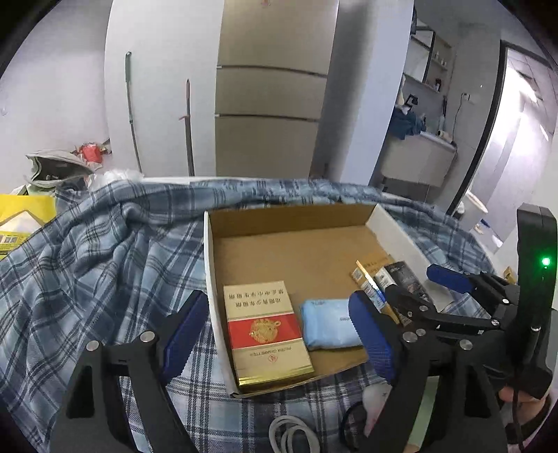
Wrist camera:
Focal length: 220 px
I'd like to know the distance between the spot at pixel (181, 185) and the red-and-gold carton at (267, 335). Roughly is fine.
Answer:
22 centimetres
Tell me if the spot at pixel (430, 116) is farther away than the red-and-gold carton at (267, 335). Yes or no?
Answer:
yes
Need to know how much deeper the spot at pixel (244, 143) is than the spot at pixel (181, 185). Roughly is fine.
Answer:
74 centimetres
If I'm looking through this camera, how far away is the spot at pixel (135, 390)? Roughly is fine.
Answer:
4 centimetres
